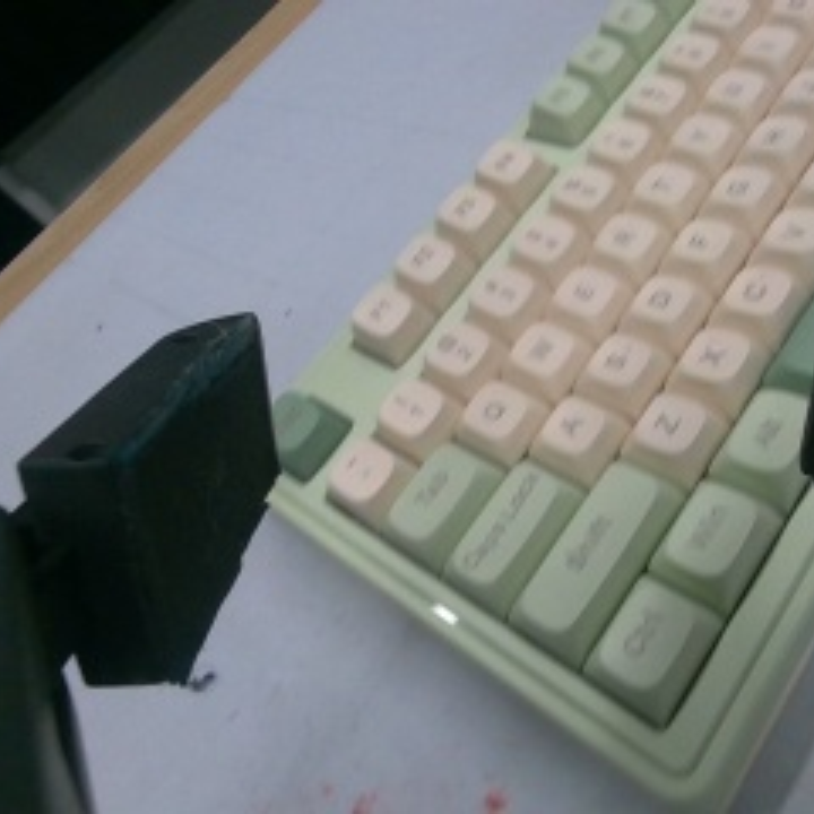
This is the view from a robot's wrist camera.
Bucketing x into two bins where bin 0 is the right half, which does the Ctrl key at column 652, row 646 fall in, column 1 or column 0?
Column 0.
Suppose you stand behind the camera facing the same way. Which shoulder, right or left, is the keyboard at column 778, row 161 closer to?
Right.
